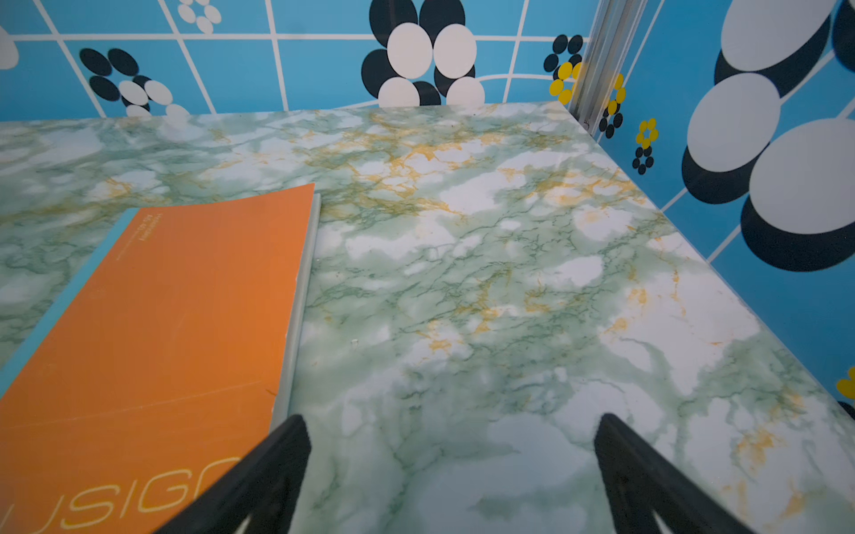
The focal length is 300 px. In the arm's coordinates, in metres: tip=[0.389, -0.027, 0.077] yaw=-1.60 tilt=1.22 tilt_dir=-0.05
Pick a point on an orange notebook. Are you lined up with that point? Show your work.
Orange notebook: at (147, 371)
Going straight down, the gripper lands at: (433, 476)
Gap right in the picture ~ -0.155 m
Gap up in the picture ~ 0.041 m
Picture right, in the arm's axes = (cos(yaw), sin(yaw)) = (cos(-1.60), sin(-1.60)) = (-0.029, -1.000)
Picture up, in the arm's axes = (-sin(yaw), cos(yaw)) = (1.000, -0.029)
Move = gap right * picture right + gap up * picture up = -0.155 * (-0.029, -1.000) + 0.041 * (1.000, -0.029) = (0.045, 0.154) m
Goal = tip + move = (0.389, -0.027) + (0.045, 0.154) = (0.434, 0.127) m
Length of the move = sqrt(0.045**2 + 0.154**2) = 0.160 m
Lined up (within 0.02 m)? 0.160 >= 0.02, so no
